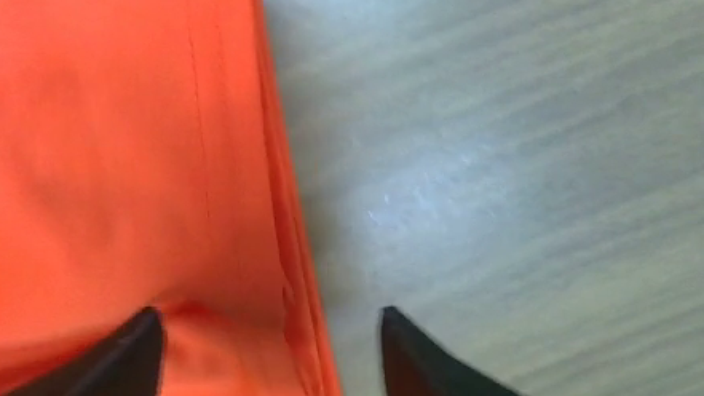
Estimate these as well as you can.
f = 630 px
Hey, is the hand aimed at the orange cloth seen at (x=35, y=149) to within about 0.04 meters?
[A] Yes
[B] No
B
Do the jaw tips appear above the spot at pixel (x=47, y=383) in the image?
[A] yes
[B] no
A
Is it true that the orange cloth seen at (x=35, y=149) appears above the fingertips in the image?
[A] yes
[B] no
A
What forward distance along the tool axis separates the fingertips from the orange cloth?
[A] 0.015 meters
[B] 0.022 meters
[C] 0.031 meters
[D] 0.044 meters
D
